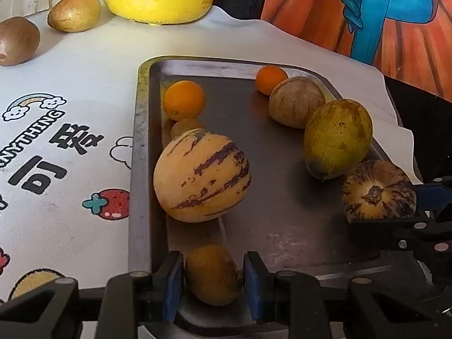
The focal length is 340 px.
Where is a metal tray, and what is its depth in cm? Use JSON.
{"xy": [288, 218], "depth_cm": 21.6}
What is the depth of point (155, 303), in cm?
9.7
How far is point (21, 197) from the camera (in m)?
0.19
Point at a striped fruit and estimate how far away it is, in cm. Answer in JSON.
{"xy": [201, 172], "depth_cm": 17.0}
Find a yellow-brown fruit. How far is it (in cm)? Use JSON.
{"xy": [378, 190], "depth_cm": 18.7}
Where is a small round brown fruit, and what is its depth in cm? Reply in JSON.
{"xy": [14, 38], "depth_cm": 29.0}
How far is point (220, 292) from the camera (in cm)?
13.9
